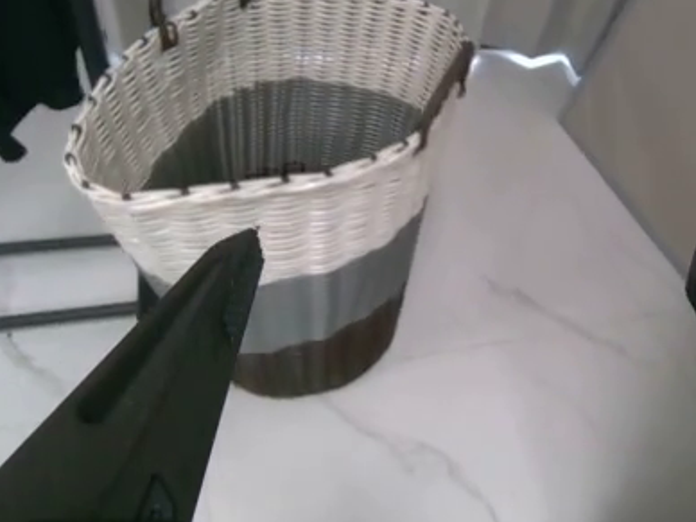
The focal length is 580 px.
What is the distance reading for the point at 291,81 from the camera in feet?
2.83

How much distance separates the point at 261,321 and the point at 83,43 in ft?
1.14

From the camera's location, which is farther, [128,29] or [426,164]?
[128,29]

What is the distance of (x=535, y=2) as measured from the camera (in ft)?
4.78

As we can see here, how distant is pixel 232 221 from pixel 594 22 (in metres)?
1.43

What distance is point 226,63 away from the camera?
78.0 centimetres

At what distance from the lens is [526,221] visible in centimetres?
117.4

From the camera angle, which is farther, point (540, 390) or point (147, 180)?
point (540, 390)

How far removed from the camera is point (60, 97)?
69.3cm

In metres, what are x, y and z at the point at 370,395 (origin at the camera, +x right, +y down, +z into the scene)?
(0.036, 0.203, 0.886)

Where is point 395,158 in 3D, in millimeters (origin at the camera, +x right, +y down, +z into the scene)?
(45, -95, 537)

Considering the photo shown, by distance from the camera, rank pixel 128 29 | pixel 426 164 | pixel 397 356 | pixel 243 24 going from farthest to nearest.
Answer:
pixel 128 29, pixel 397 356, pixel 243 24, pixel 426 164

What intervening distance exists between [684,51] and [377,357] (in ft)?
2.86

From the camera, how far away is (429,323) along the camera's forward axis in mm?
981

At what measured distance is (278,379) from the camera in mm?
804

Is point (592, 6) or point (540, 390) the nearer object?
point (540, 390)

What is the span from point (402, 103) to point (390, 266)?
30.8cm

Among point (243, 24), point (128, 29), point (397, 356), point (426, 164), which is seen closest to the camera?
point (426, 164)

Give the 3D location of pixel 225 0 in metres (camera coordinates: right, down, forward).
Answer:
(-0.144, -0.310, 0.715)

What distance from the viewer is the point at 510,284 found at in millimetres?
1054

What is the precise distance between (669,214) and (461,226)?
0.45 m

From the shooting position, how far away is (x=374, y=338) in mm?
837

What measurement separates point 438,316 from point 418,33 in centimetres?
45.7
